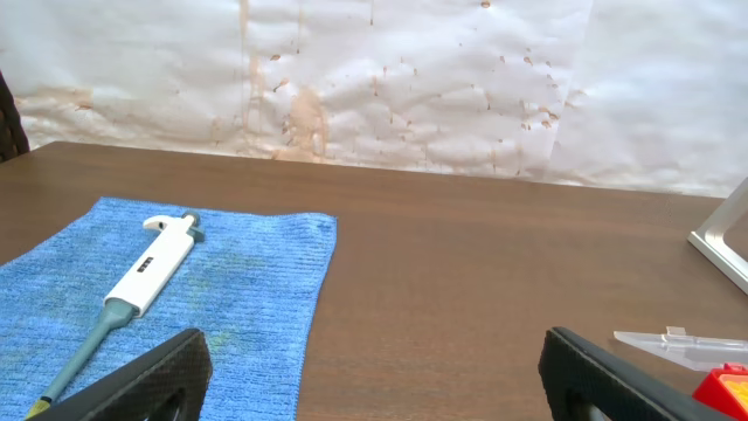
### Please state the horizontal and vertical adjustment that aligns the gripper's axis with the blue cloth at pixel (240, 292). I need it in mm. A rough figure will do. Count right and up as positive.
-123, -139

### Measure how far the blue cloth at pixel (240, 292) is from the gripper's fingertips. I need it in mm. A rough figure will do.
265

